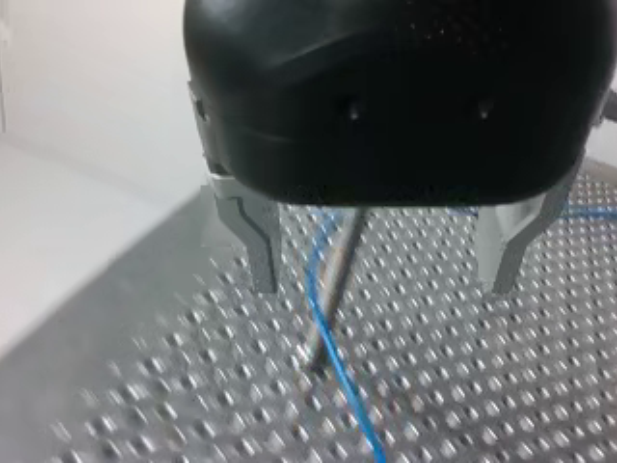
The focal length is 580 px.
The scene depth at the surface at (51, 336) is 30 cm.
The scene depth at the thin post seen at (338, 280) is 29 cm.
The scene depth at the surface at (134, 226) is 147 cm.
The scene depth at the surface at (405, 164) is 9 cm.
The scene depth at the surface at (101, 191) is 156 cm.
